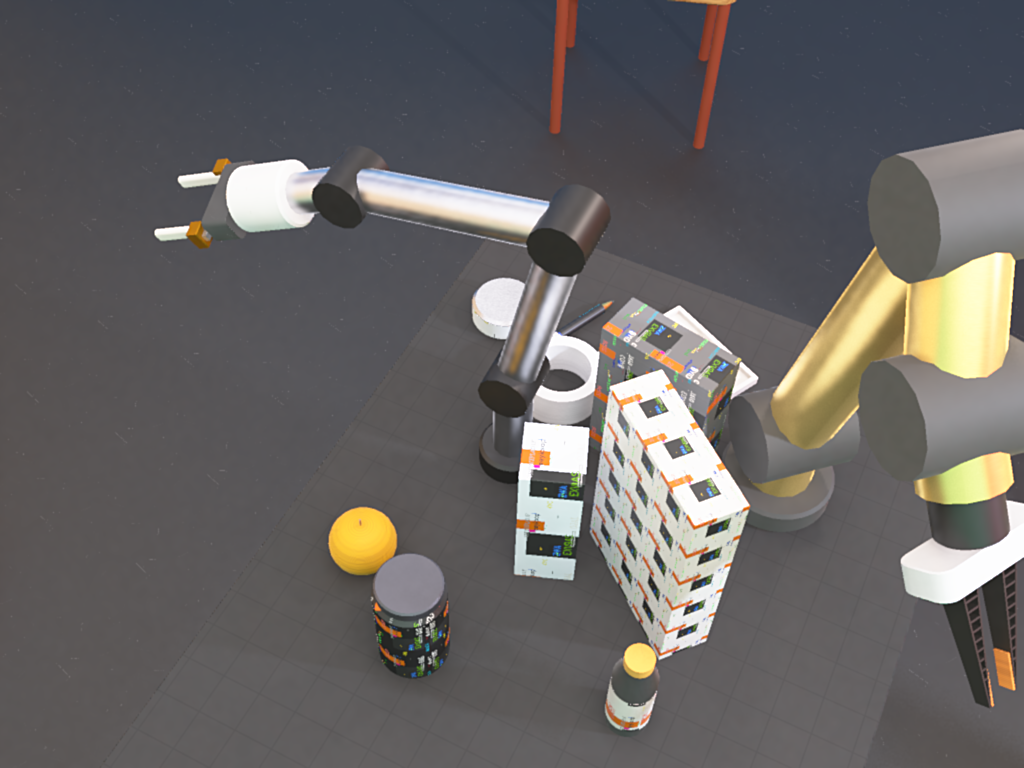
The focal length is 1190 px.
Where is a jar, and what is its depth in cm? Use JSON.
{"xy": [411, 615], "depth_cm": 116.3}
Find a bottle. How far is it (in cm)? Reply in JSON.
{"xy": [632, 691], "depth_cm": 115.9}
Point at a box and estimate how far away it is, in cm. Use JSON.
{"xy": [664, 513], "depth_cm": 114.1}
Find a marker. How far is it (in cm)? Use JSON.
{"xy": [583, 319], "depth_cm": 157.9}
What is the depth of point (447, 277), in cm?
281.8
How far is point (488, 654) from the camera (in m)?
1.29
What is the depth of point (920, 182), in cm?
89.7
